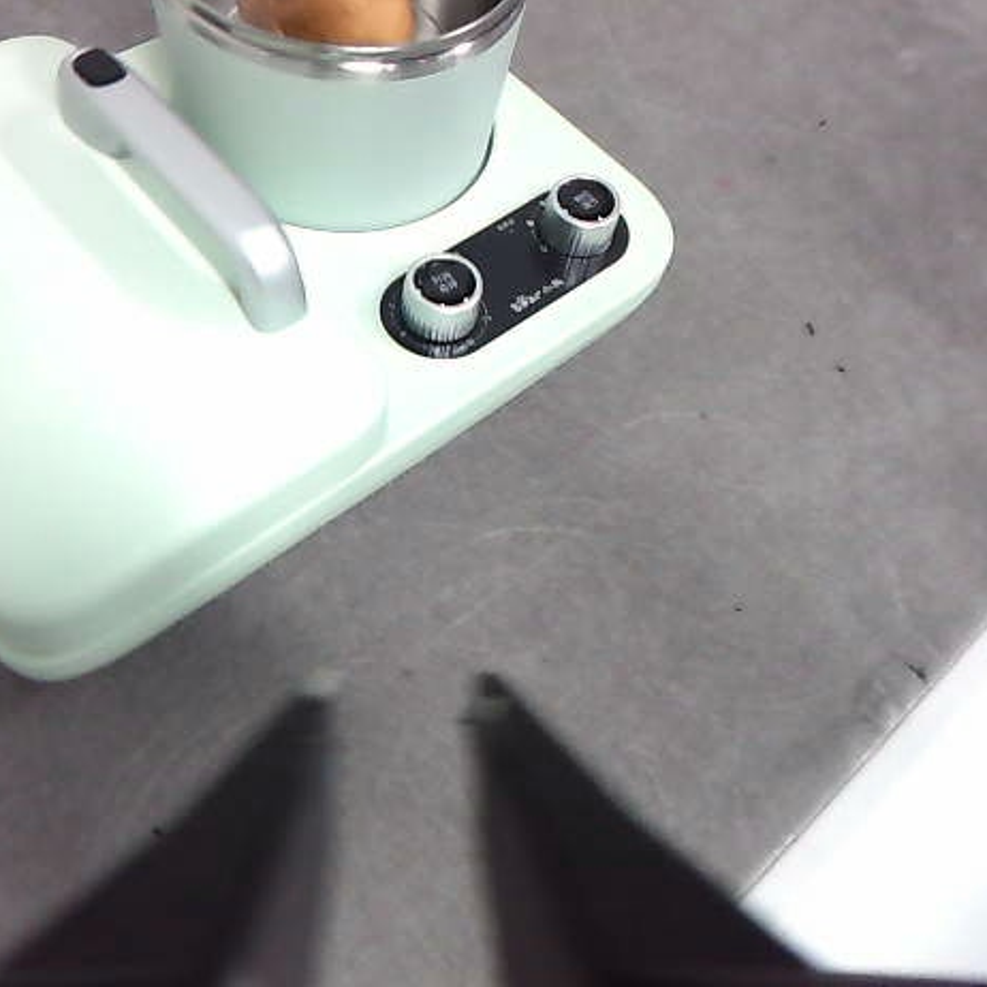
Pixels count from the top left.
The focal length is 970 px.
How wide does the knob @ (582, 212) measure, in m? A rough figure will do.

About 0.03 m.

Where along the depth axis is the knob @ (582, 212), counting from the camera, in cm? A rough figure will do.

The camera is 43 cm from the knob @ (582, 212).

